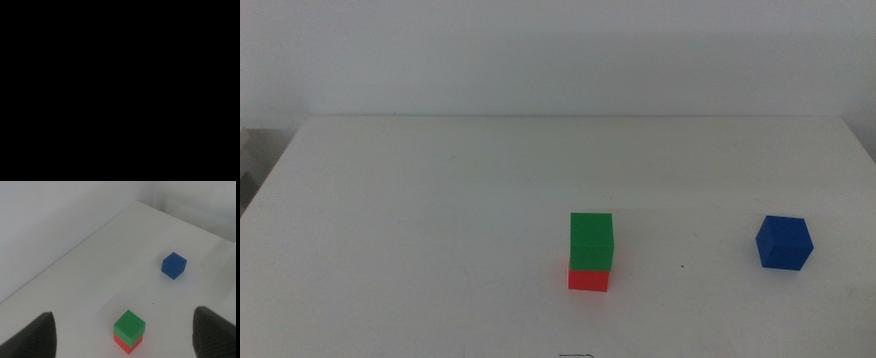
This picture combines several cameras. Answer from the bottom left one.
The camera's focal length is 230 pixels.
Quick one: depth of the surface at (29, 190)? Report lengths in inches.
about 22.1 in
I'm wondering how far the surface at (67, 199) is from the surface at (29, 190). Report lengths in inches.
about 4.9 in
the depth at the surface at (111, 312)? Report lengths in inches.
about 24.9 in
Please report the distance between the lens and the surface at (67, 199). Report lengths in inches.
about 26.1 in
Taking the surface at (204, 351) as the closer one, how much farther is the surface at (220, 295)? Report lengths in inches.
about 21.2 in
